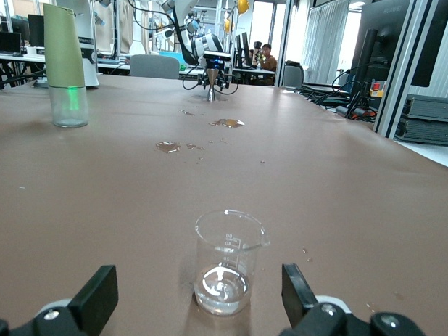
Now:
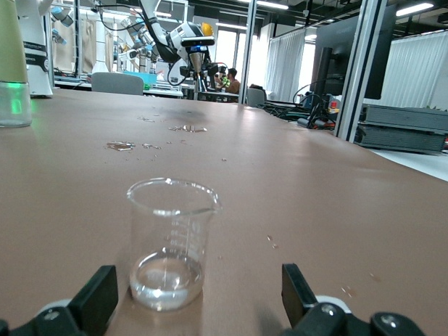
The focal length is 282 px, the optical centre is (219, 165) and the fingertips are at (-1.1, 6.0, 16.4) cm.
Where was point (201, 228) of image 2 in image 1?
[251, 253]
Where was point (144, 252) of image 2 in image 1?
[205, 267]
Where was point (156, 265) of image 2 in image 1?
[214, 278]
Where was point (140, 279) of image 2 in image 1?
[202, 289]
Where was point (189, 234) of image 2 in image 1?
[239, 254]
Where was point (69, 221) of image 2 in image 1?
[137, 229]
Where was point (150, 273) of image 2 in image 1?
[209, 284]
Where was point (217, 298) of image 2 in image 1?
[261, 306]
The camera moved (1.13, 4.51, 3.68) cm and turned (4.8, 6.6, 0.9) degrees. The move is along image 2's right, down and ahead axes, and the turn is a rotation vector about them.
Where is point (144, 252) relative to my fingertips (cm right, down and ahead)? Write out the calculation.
Same point in image 1: (205, 267)
Lens distortion: small
Corrected for the turn = (205, 267) rotated by (-4.8, -6.6, -0.9) degrees = (173, 297)
Parallax in y = 297 - 252 = 45 px
Pixels from centre = 297 - 165 = 132 px
Depth = (focal length × move down - pixels from centre × move ahead) / parallax = (282 × 4.51 - 132 × 3.68) / 45 = (1271.82 - 485.76) / 45 = 786.06 / 45 = 17.5 cm
Right of the camera = (x - centre x) × depth / focal length = (144 - 219) × 17.5 / 282 = -4.7 cm
Down from the camera = (y - centre y) × depth / focal length = (252 - 165) × 17.5 / 282 = 5.4 cm
Offset = (right, down, depth) - fingertips = (-4.7, 5.4, 17.5) - (-1.1, 6.0, 16.4) = (-3.6, -0.6, 1.1) cm
Would closing now pinch that exact spot? maybe
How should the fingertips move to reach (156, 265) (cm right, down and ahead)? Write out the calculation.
Same point in image 1: (214, 278)
Lens distortion: small
Corrected for the turn = (214, 278) rotated by (-4.8, -6.6, -0.9) degrees = (183, 308)
Parallax in y = 308 - 265 = 43 px
Pixels from centre = 308 - 165 = 143 px
Depth = (focal length × move down - pixels from centre × move ahead) / parallax = (282 × 4.51 - 143 × 3.68) / 43 = (1271.82 - 526.24) / 43 = 745.58 / 43 = 17.3 cm
Right of the camera = (x - centre x) × depth / focal length = (156 - 219) × 17.3 / 282 = -3.9 cm
Down from the camera = (y - centre y) × depth / focal length = (265 - 165) × 17.3 / 282 = 6.1 cm
Offset = (right, down, depth) - fingertips = (-3.9, 6.1, 17.3) - (-1.1, 6.0, 16.4) = (-2.8, 0.1, 0.9) cm
Would closing now pinch that exact spot? maybe
